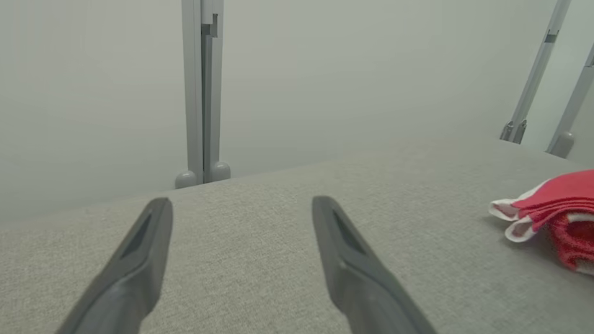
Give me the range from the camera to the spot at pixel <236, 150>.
69.0 centimeters
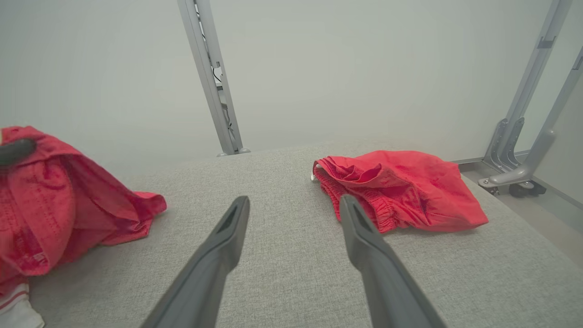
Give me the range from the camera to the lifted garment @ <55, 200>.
17.9 centimeters
